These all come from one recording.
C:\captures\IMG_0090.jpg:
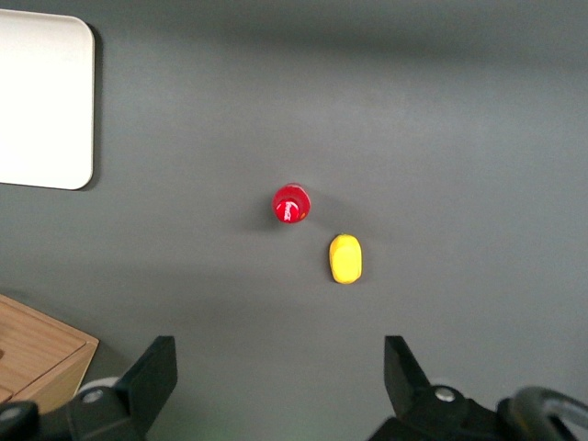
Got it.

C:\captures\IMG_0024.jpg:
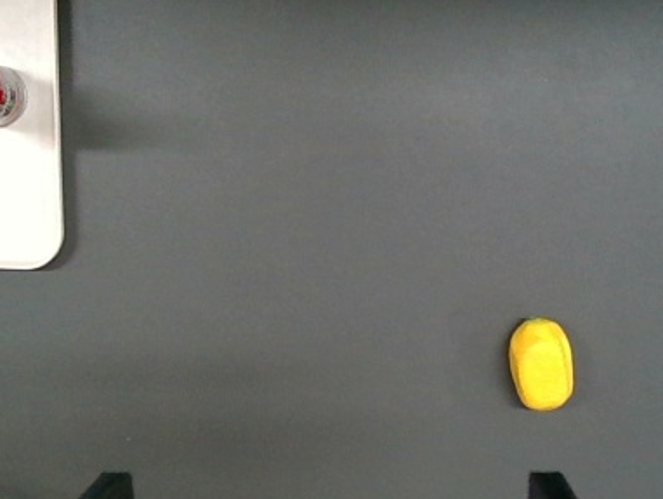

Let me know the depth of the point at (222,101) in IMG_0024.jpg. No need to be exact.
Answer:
59 cm
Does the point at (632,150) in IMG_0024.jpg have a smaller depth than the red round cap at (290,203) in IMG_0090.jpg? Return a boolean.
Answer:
False
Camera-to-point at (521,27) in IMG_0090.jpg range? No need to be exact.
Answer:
54 cm
